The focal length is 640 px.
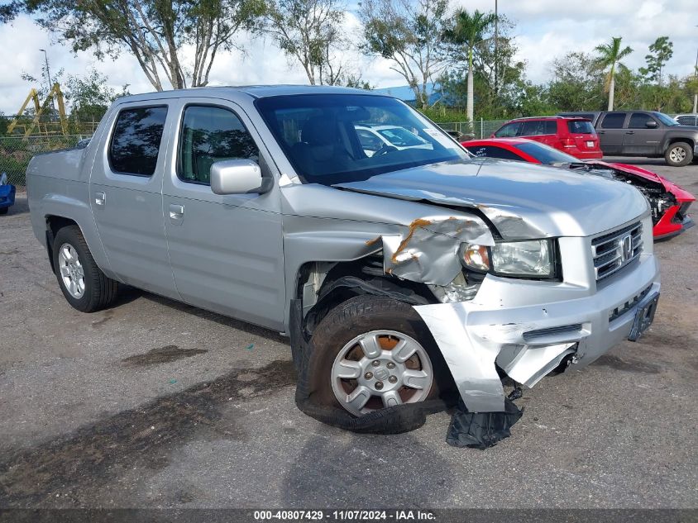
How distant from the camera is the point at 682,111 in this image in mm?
61177

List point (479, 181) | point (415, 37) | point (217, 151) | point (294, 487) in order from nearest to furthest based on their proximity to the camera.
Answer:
point (294, 487)
point (479, 181)
point (217, 151)
point (415, 37)

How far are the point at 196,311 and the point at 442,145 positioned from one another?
2625mm

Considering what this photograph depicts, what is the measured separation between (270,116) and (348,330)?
1.51 m

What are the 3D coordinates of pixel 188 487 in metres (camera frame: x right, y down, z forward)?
(-0.75, 1.06, 3.03)

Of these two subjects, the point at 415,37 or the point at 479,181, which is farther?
the point at 415,37

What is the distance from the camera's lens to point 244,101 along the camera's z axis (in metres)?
4.07

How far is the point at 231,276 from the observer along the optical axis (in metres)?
4.10

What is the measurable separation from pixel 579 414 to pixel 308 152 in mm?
2170

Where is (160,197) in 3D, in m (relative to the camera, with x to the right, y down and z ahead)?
(-1.30, -0.45, 4.44)

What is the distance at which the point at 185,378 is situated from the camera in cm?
431

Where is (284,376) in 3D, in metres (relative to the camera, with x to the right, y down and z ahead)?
(-0.43, 0.76, 4.26)

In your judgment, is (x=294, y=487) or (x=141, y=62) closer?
(x=294, y=487)

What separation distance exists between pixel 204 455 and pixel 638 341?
3.13 metres

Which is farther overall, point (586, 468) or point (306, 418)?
point (306, 418)

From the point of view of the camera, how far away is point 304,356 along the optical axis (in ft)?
11.5

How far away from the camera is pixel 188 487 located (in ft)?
9.94

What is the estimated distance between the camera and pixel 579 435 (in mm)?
3352

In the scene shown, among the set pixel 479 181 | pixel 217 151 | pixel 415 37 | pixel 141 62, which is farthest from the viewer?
pixel 415 37

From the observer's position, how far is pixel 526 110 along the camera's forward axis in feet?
135

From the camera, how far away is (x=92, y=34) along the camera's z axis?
25384 mm

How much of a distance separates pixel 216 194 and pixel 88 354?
184 cm

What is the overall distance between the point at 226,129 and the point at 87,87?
81.9ft
